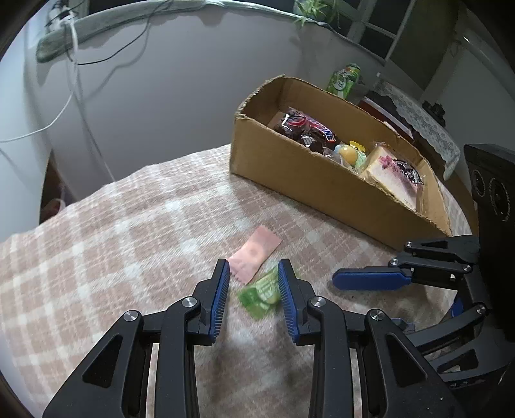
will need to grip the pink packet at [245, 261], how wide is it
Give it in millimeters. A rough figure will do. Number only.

20

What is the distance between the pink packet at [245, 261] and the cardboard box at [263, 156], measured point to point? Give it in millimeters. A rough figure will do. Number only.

83

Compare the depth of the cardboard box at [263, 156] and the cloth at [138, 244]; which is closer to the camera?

cloth

